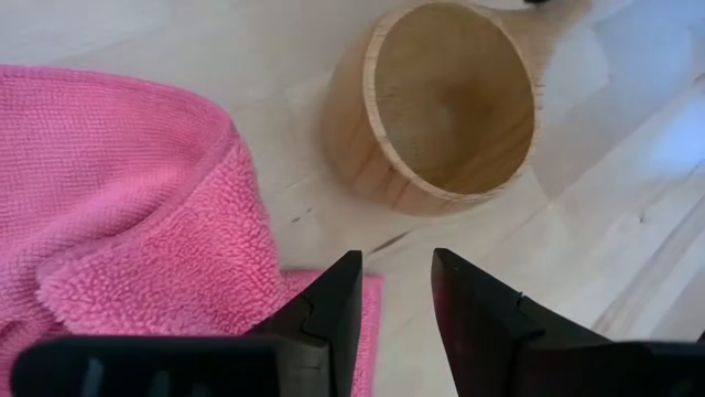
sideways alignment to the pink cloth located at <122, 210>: left by 0.096m
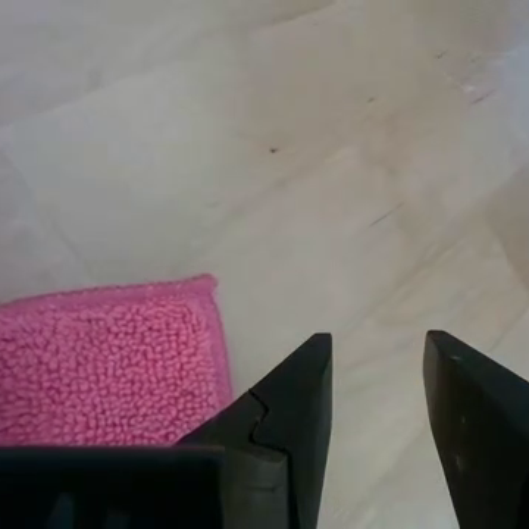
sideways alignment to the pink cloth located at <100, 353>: left by 0.059m
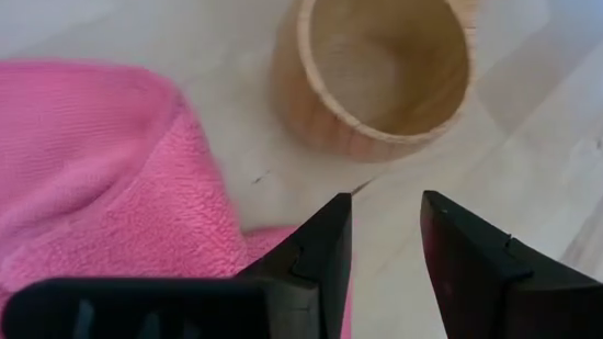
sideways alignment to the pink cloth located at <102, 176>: left by 0.108m
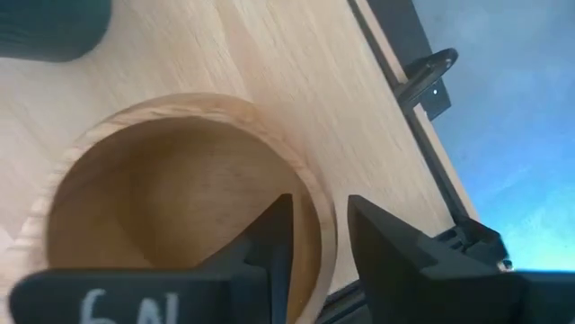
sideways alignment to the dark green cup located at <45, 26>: left by 0.099m
